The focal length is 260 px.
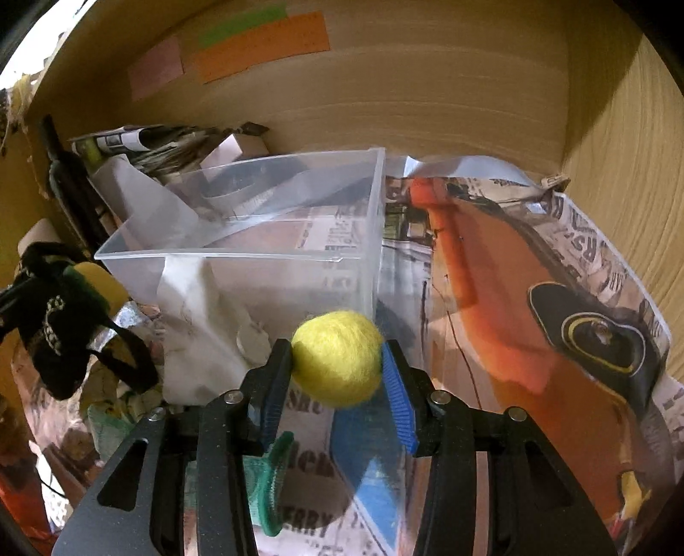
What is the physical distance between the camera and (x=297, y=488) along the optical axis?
0.342 ft

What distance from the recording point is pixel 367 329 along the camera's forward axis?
12.6cm

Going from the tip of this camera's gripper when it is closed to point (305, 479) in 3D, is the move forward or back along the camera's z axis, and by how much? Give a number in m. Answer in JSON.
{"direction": "back", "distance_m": 0.022}

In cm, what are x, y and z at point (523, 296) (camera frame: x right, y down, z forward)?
(15.2, 1.0, 17.4)

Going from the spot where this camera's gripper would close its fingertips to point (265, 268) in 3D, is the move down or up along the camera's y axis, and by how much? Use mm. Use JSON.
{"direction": "up", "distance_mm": 44}

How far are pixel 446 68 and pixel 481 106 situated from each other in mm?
63

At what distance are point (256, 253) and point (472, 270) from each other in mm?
173

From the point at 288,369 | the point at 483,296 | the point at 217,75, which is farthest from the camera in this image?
the point at 217,75

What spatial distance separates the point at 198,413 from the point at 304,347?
5.7cm

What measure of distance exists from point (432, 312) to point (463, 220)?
5.40 inches

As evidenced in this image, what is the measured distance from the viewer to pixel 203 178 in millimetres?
280

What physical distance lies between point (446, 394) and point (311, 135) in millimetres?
354

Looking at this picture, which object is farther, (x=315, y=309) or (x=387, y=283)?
(x=387, y=283)

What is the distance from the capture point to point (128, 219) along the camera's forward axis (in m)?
0.208

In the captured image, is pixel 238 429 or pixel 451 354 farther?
pixel 451 354

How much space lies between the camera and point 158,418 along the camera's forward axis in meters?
0.062

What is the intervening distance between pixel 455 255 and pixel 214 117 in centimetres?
39.2

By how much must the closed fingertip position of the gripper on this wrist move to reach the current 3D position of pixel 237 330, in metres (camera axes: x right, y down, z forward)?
(-0.055, -0.011, 0.008)

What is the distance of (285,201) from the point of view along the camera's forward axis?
299 millimetres

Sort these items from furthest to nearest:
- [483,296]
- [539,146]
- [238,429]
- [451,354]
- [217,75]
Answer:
[217,75] > [539,146] > [483,296] > [451,354] > [238,429]

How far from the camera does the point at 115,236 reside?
19.4cm

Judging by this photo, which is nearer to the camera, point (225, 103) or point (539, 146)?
point (539, 146)

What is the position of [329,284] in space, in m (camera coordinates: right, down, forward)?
(-0.003, 0.000, 0.137)

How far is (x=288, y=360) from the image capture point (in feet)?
0.357

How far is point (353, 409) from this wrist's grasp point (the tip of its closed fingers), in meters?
0.036

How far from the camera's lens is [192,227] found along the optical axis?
312 millimetres

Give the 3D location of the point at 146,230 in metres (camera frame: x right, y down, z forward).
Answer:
(-0.215, -0.060, 0.240)
